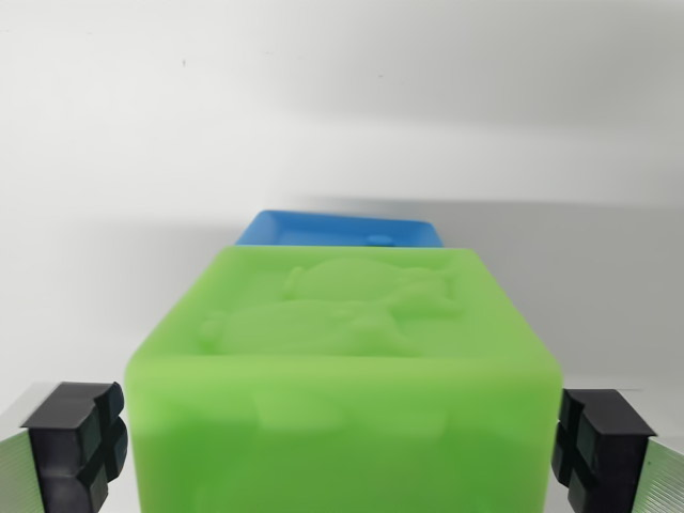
Query: Tell me which of point (585, 370) and point (623, 48) is more distant from the lens.
Result: Looks like point (585, 370).
Query: I'm checking: point (341, 124) further than 22 cm from the camera? Return a boolean.
Result: false
Query: Is point (48, 92) less than 35 cm out from the lens? Return a boolean.
Result: true
Query: How far into the scene is point (128, 192), counting from the camera?
Result: Estimated at 16.5 cm.
Query: How far off is point (585, 370) from point (149, 47)?
Result: roughly 16.8 cm
Query: Depth of point (149, 47) from the viewer?
Result: Approximately 15.4 cm.
Query: depth of point (417, 135)
Result: The depth is 16.0 cm.
